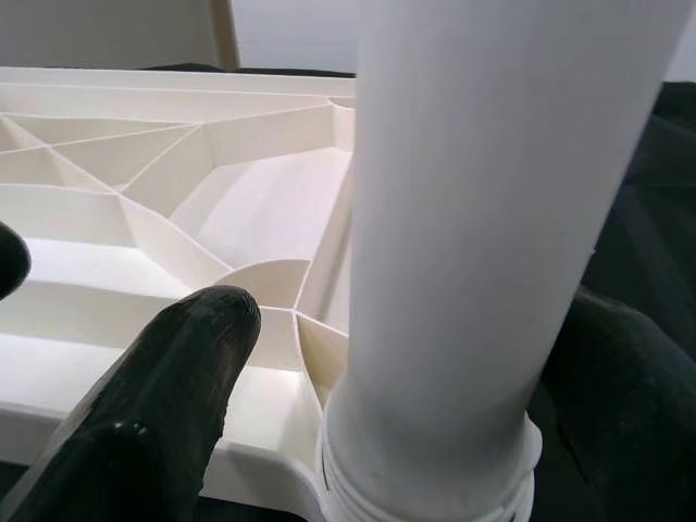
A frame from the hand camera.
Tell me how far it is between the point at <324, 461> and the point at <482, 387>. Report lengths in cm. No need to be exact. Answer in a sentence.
I get 4 centimeters.
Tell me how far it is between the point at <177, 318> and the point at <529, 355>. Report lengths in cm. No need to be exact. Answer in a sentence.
I get 5 centimeters.
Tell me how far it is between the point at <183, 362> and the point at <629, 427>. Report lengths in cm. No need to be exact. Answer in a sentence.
I get 7 centimeters.
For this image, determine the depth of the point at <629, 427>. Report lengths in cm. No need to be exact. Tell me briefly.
Approximately 6 centimeters.
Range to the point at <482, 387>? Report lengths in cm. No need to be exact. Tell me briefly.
6 centimeters from the camera.
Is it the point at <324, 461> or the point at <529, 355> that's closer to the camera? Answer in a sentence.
The point at <529, 355> is closer to the camera.
